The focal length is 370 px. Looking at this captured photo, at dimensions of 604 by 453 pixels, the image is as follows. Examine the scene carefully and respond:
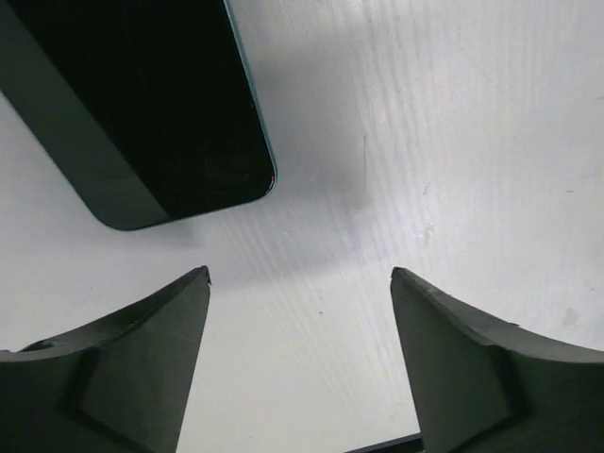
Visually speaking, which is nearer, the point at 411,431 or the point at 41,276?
the point at 41,276

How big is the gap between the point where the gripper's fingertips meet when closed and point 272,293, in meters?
0.041

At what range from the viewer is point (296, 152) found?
13.9cm

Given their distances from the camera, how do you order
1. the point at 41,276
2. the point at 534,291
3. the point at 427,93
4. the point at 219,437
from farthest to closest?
1. the point at 219,437
2. the point at 534,291
3. the point at 41,276
4. the point at 427,93

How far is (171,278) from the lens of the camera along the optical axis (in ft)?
0.562

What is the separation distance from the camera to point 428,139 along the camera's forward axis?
14.2 cm

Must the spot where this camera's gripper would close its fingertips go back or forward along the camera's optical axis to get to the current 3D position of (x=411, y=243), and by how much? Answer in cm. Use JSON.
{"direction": "forward", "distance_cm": 2.6}

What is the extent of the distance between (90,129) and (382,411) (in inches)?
10.74

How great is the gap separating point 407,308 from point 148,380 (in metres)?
0.082

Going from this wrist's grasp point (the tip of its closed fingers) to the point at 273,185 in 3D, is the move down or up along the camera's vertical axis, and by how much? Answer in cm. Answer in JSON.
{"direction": "up", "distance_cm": 3.5}

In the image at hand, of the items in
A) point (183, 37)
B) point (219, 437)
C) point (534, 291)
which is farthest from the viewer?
point (219, 437)

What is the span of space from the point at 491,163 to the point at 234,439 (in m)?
0.265

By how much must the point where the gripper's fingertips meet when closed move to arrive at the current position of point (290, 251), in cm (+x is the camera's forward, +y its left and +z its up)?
(2.0, 0.5, 0.8)

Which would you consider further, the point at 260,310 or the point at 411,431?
the point at 411,431

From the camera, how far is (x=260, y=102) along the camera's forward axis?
4.94 inches

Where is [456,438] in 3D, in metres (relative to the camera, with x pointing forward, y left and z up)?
(0.086, -0.036, -0.048)

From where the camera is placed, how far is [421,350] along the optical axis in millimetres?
110

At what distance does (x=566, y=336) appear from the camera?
249 millimetres

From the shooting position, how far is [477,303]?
213 millimetres

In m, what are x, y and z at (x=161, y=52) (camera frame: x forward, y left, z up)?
(0.106, 0.041, 0.052)

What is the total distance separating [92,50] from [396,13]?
9.1 cm

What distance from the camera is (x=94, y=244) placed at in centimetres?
15.4

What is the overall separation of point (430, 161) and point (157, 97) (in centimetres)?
10.4

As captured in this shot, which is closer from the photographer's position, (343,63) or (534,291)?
(343,63)

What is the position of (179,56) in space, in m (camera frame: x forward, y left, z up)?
(0.108, 0.036, 0.052)

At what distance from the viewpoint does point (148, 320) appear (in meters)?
0.092
